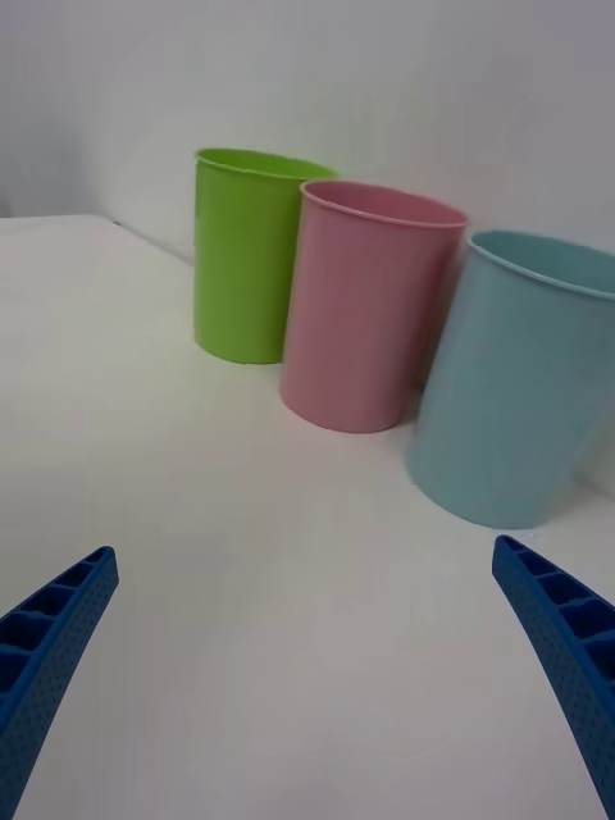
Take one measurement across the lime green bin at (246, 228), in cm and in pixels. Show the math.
Real span ≈ 26.6 cm
Opposite edges: (232, 361), (267, 153)
Span in pixels = √((267 - 232)² + (361 - 153)²) = 211 px
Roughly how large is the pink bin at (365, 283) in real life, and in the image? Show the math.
Real span ≈ 26.7 cm
Opposite edges: (352, 431), (386, 187)
Span in pixels = √((386 - 352)² + (431 - 187)²) = 246 px
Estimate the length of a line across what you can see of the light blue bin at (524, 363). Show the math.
Real span ≈ 26.4 cm
Opposite edges: (482, 522), (564, 242)
Span in pixels = √((564 - 482)² + (522 - 242)²) = 292 px
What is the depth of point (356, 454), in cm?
50.9
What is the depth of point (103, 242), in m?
0.926
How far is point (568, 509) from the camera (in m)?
0.484
